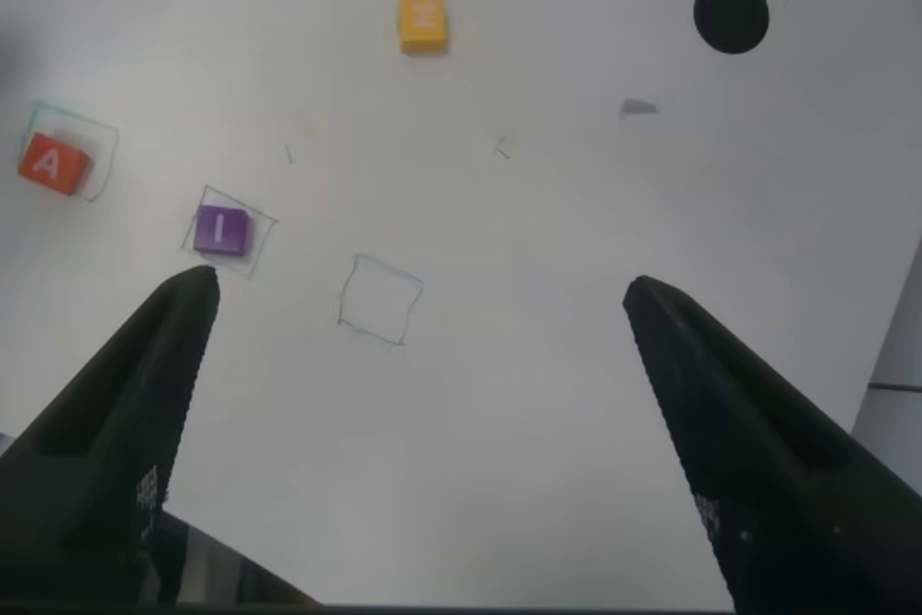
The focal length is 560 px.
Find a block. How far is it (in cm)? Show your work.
Position in the image: (53, 168)
Endpoints: (45, 184), (64, 142)
Size in pixels = √((64 − 45)² + (184 − 142)²) = 46 px
Physical size ≈ 2.9 cm
Distance from the camera = focal length × physical size ÷ size in pixels = 560 × 2.9 ÷ 46 = 35.3 cm
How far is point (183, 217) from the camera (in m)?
0.370
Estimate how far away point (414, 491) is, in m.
0.379
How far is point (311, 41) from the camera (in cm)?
38.0
